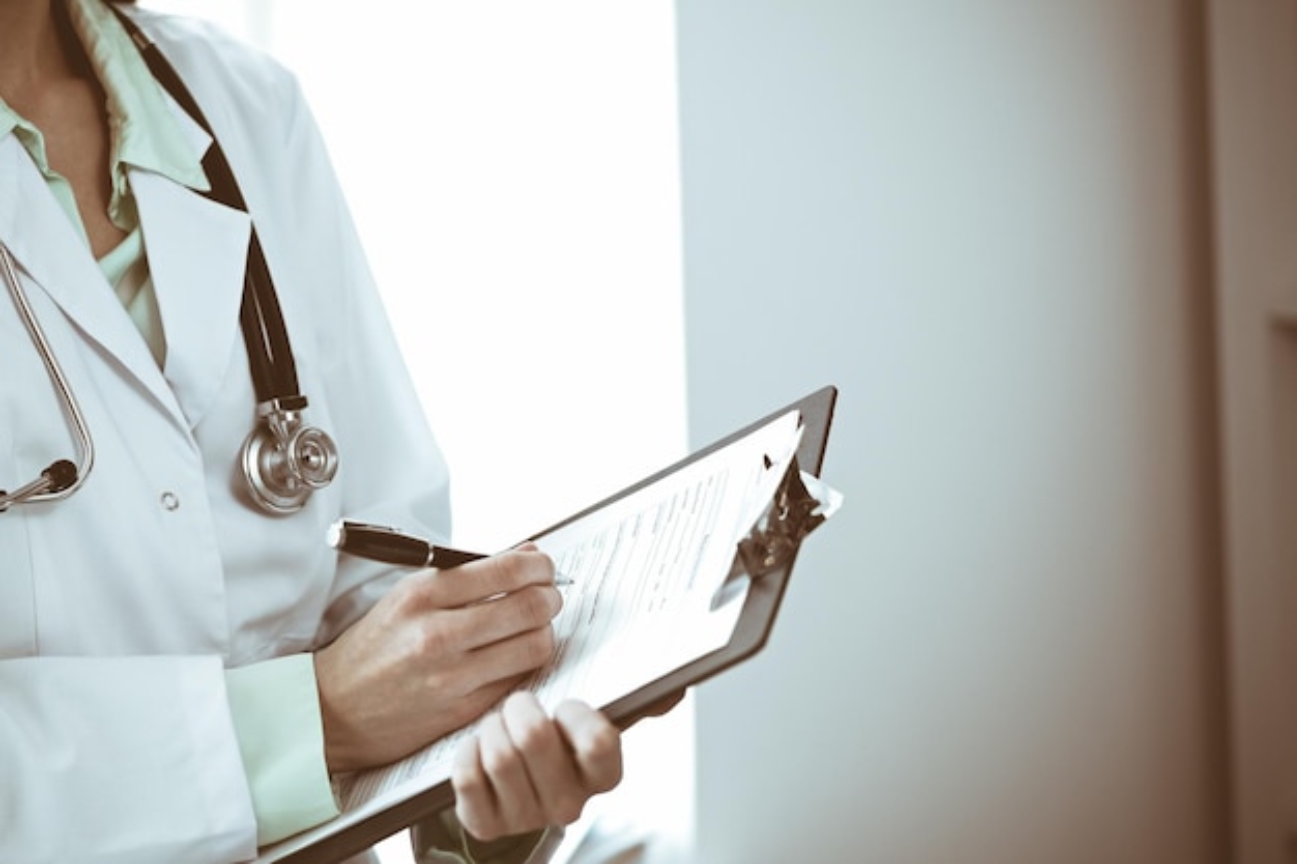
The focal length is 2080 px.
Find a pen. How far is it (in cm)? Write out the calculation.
Pixel: (400, 548)
Edges: (330, 533), (570, 583)
Span in the image = √((570 − 330)² + (583 − 533)²) = 245 px
Actual span ≈ 12.9 cm
Distance from the camera = focal length × actual span ÷ span in the image = 2080 × 12.9 ÷ 245 = 109.5 cm
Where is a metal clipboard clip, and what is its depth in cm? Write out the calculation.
Pixel: (780, 529)
Edges: (713, 608), (821, 481)
Span in the image = √((821 − 713)² + (608 − 481)²) = 167 px
Actual span ≈ 8.5 cm
Distance from the camera = focal length × actual span ÷ span in the image = 2080 × 8.5 ÷ 167 = 105.9 cm
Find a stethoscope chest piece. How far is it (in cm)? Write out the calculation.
Pixel: (286, 456)
Edges: (284, 512), (289, 400)
Span in the image = √((289 − 284)² + (512 − 400)²) = 112 px
Actual span ≈ 6.8 cm
Distance from the camera = focal length × actual span ÷ span in the image = 2080 × 6.8 ÷ 112 = 126.3 cm
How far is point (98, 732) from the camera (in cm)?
110.0
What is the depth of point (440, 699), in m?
1.144
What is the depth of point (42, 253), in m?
1.192
